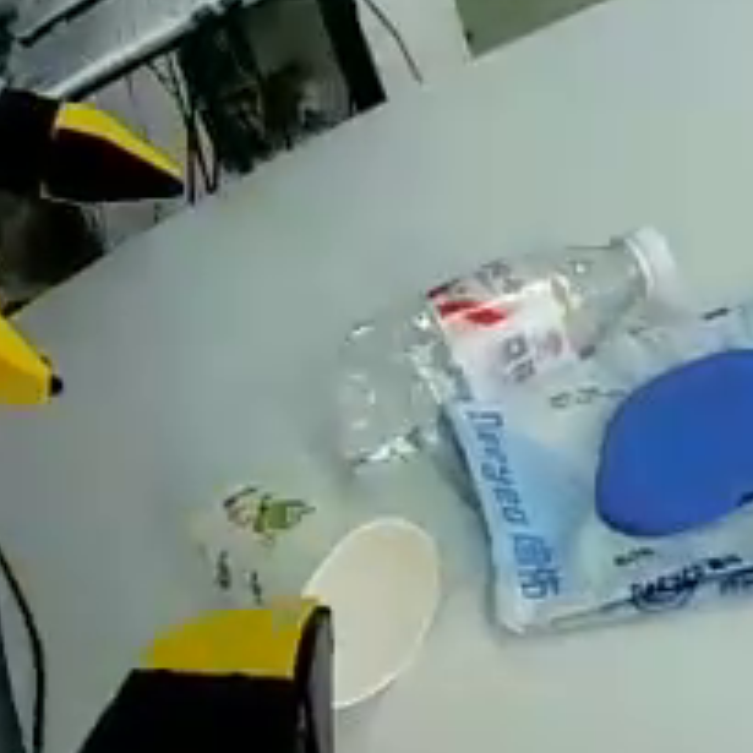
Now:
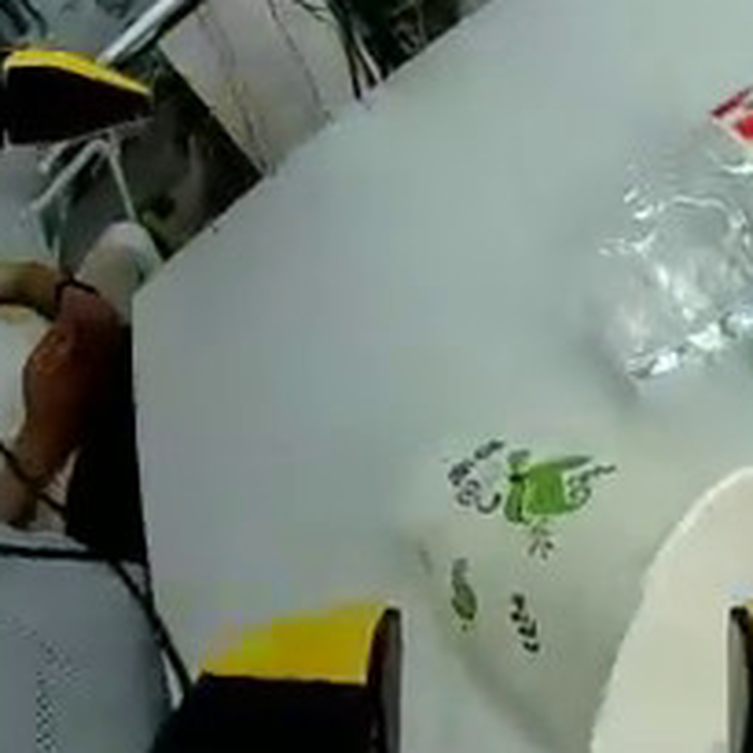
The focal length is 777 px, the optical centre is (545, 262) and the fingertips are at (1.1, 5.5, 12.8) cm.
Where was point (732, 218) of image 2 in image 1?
[424, 368]
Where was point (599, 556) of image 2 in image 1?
[297, 558]
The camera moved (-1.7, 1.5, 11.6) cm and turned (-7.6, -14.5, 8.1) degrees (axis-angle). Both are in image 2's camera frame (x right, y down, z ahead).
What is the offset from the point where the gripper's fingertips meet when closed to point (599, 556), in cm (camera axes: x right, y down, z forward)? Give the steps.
Match in image 1: (297, 558)
Lens distortion: too large to triangulate
Depth by eye ≈ 13.4 cm
Right of the camera ≈ 1.0 cm
Down from the camera ≈ 5.4 cm
From the fingertips = (right, down, depth) - fingertips = (1.0, 5.4, 13.4) - (1.1, 5.5, 12.8) = (-0.1, -0.1, 0.6) cm
Between the fingers? maybe
